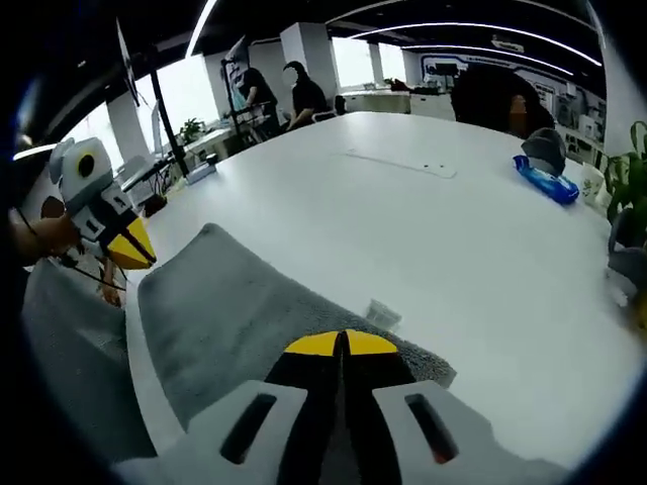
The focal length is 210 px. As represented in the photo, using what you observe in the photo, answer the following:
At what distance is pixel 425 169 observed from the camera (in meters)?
0.371

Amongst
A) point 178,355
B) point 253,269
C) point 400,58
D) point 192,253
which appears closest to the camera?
point 178,355

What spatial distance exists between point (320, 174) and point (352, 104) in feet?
8.699

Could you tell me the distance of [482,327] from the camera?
0.137m

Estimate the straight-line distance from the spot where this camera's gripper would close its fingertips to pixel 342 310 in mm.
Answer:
37

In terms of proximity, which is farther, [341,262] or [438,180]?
[438,180]

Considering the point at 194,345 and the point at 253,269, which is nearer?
the point at 194,345

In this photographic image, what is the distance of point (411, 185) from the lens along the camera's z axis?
329 millimetres

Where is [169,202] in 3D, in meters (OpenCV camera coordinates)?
(-0.515, -0.102, 0.509)

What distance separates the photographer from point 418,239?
23.2cm

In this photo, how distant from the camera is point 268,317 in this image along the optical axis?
16.9 centimetres

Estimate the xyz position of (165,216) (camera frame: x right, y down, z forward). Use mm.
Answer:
(-446, -49, 427)

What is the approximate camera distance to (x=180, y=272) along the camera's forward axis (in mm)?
240

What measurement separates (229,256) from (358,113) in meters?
1.049

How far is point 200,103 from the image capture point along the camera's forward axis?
3006 millimetres

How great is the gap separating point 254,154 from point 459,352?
29.77 inches

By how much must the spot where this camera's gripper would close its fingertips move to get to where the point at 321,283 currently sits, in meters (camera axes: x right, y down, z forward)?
(-0.025, -0.008, 0.079)

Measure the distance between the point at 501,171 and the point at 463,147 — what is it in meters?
0.154

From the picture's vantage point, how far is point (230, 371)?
131 millimetres

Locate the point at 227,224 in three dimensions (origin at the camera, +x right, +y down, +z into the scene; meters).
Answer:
(-0.180, -0.018, 0.326)

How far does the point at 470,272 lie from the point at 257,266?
22.7 cm

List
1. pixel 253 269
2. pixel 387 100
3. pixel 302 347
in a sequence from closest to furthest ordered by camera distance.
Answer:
1. pixel 302 347
2. pixel 253 269
3. pixel 387 100

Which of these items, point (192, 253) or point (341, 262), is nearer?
point (341, 262)

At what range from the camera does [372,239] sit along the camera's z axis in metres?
0.245

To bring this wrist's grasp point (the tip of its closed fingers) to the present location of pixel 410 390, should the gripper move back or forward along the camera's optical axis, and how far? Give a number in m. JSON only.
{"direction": "back", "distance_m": 0.077}

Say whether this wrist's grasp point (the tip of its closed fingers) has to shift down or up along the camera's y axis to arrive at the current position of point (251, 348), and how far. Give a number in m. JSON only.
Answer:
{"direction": "down", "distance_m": 0.037}

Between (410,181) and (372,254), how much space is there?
18.2 cm
